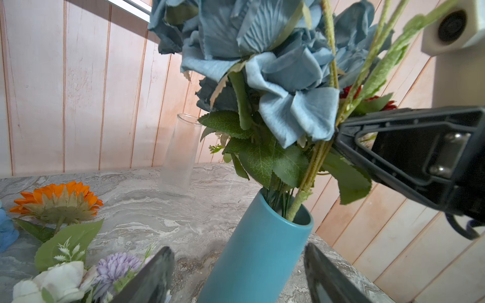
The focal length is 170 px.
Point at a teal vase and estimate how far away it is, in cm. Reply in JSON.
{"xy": [257, 249], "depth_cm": 18.8}
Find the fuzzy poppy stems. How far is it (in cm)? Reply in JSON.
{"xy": [314, 159], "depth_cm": 14.6}
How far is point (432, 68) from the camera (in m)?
0.456
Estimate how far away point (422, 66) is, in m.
0.467
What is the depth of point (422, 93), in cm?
46.8
